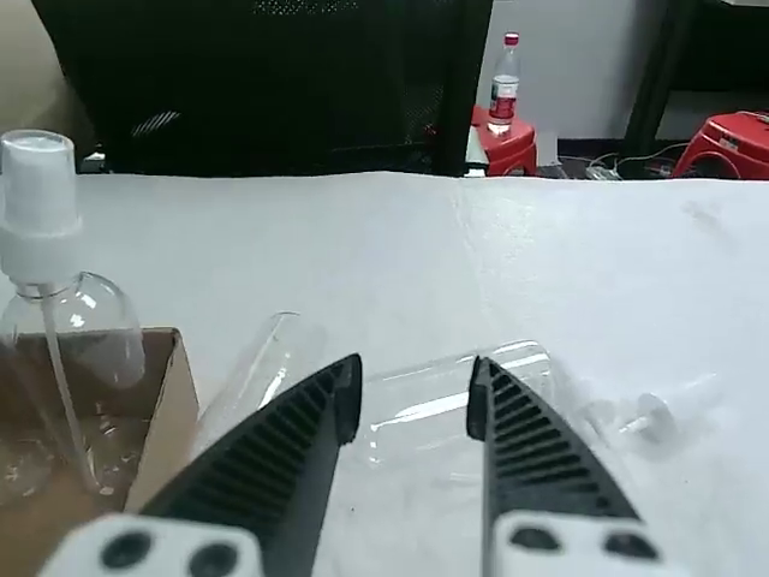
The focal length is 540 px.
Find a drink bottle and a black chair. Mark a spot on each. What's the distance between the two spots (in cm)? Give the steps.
Drink bottle: at (506, 79), depth ≈ 116.9 cm
Black chair: at (264, 71), depth ≈ 52.3 cm
Difference in the image plane ≈ 43.7 cm
Depth difference = 116.9 − 52.3 = 64.6 cm
Straight-line distance = √(difference in the image plane² + depth difference²) = √(43.7² + 64.6²) = 78.0 cm
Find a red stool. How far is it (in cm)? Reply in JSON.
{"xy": [516, 129], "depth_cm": 127.2}
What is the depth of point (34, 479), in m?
0.23
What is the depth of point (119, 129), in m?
0.59
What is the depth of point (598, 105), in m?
1.80
